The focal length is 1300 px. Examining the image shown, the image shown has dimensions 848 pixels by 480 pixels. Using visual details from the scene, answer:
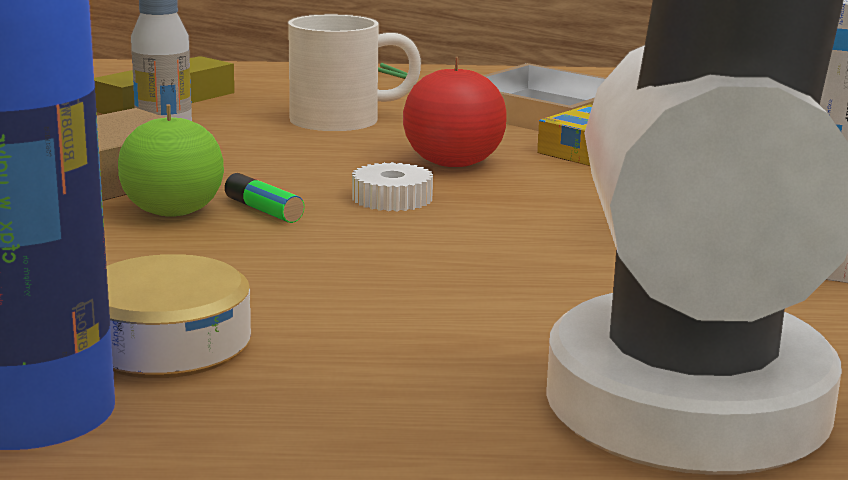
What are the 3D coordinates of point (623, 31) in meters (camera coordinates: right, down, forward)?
(0.582, -0.608, 3.786)

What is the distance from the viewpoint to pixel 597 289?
0.748m

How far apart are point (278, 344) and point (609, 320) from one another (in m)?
0.171

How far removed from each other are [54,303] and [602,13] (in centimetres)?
340.0

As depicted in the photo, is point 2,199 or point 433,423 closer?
point 2,199

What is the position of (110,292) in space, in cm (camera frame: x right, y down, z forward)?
(-15.4, 2.6, 63.7)

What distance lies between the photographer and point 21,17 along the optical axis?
50.2 cm

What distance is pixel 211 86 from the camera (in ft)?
3.756

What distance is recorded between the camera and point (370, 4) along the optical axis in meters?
4.232

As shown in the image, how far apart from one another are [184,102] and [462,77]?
0.794ft

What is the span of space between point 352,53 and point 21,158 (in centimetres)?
54.3

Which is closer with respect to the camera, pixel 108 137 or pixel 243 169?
pixel 108 137

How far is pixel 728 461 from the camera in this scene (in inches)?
21.57

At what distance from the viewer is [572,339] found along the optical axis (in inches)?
23.52

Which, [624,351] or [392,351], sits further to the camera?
[392,351]

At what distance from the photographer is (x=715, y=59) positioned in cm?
52.1

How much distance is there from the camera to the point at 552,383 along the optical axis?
0.596m
